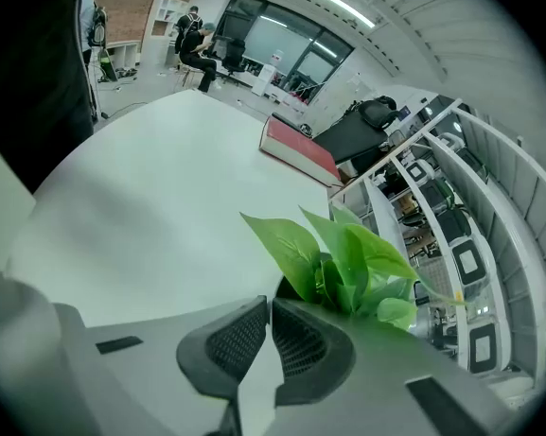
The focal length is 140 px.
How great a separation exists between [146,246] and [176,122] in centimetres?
31.0

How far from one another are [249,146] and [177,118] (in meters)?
0.204

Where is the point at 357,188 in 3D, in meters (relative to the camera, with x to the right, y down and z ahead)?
(1.353, -0.484, 2.097)

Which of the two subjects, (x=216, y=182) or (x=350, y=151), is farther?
(x=350, y=151)

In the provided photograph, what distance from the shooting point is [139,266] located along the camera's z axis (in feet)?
0.433

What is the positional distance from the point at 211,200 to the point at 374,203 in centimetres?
144.1

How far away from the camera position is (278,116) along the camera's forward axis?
92.3cm

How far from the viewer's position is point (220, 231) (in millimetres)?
213

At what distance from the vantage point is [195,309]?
0.473 ft

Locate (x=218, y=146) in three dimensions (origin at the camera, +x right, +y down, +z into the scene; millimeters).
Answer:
(-127, -170, 304)

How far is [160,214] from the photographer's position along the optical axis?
0.576 feet

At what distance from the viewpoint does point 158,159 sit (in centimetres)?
21.1

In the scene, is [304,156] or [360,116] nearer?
[304,156]

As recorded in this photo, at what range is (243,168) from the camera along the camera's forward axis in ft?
1.010

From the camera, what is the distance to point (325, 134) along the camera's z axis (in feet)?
2.963

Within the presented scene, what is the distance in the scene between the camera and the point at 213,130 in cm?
32.5

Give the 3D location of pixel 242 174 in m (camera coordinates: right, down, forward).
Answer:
(-0.065, -0.094, 0.298)

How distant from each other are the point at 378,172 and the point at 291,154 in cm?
151.6

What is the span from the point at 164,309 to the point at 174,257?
68 millimetres

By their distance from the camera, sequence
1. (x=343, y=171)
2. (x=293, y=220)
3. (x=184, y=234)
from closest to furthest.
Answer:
(x=184, y=234) → (x=293, y=220) → (x=343, y=171)

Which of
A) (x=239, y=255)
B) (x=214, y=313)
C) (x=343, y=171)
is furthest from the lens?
(x=343, y=171)

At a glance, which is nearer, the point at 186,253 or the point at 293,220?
the point at 186,253

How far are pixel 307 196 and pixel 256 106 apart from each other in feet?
10.205
